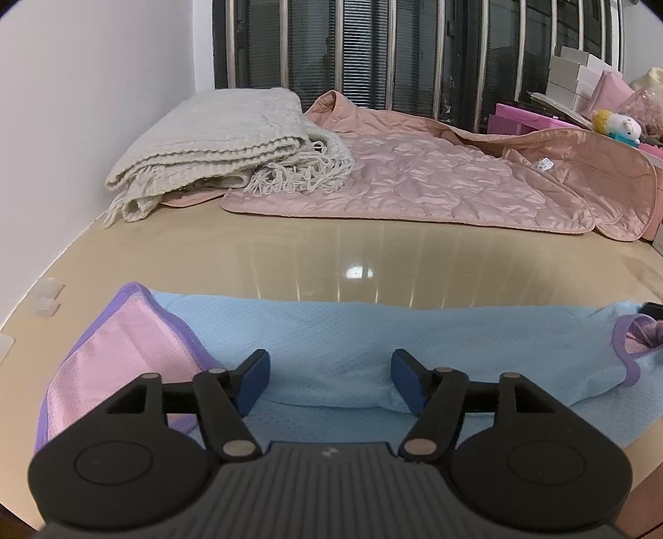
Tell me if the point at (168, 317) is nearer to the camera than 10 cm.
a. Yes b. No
b. No

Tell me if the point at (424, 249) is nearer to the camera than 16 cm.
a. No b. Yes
a. No

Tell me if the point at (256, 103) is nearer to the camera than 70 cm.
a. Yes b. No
a. Yes

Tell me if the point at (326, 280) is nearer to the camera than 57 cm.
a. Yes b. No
a. Yes

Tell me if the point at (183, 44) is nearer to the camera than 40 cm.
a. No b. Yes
a. No

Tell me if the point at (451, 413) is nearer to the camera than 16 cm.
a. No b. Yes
b. Yes

